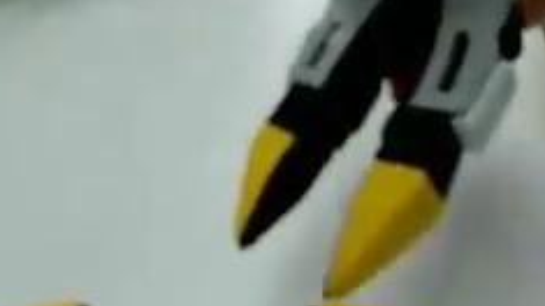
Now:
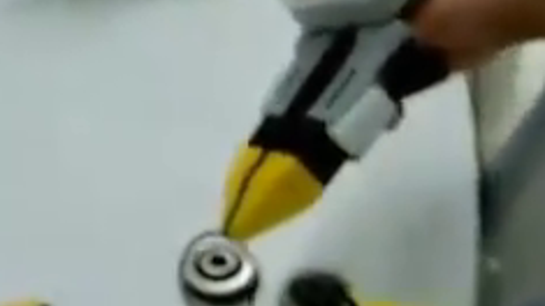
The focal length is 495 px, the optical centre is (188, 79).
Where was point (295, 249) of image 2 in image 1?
out of view
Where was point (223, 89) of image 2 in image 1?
[202, 93]
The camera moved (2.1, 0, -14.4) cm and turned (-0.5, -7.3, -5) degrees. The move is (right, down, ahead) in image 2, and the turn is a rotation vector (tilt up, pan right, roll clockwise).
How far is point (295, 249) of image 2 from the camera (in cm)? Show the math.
In image 1: out of view, so can't triangulate
Depth ≈ 31.3 cm
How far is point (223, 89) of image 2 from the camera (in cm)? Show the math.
In image 1: (202, 93)
Lens distortion: small
Without the rotation = (202, 93) rotated by (0.5, 7.3, 5) degrees = (264, 93)
Parallax in x = 264 − 223 = 41 px
Pixels from centre = 264 − 188 = 76 px
Depth = (focal length × move right − pixels from centre × move ahead) ÷ parallax = (495 × 2.1 − 76 × (-14.4)) ÷ 41 = (1039.5 − (-1094.4)) ÷ 41 = 2133.9 ÷ 41 = 52.0 cm
